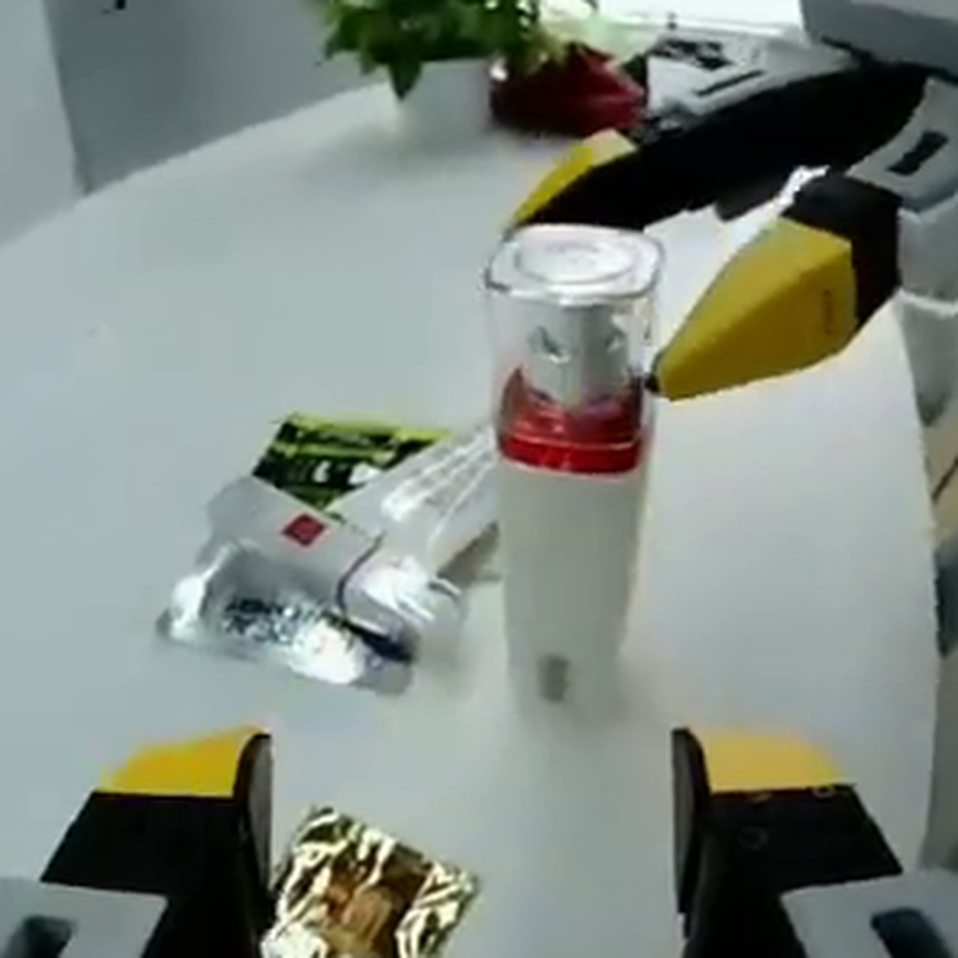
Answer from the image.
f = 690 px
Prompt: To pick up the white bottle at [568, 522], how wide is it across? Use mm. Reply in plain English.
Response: The white bottle at [568, 522] is roughly 36 millimetres across.

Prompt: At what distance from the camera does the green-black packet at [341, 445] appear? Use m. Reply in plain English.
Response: The camera is separated from the green-black packet at [341, 445] by 0.366 metres.

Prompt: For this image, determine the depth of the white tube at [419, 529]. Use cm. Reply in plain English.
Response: The distance between the lens and the white tube at [419, 529] is 28.6 centimetres.

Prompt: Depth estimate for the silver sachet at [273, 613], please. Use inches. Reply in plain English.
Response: The silver sachet at [273, 613] is at a depth of 11.1 inches.

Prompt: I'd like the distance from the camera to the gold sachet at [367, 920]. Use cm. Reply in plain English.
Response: The range from the camera to the gold sachet at [367, 920] is 17.7 centimetres.

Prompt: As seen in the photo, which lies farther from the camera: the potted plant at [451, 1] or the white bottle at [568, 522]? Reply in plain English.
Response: Between the potted plant at [451, 1] and the white bottle at [568, 522], the object deeper in the scene is the potted plant.

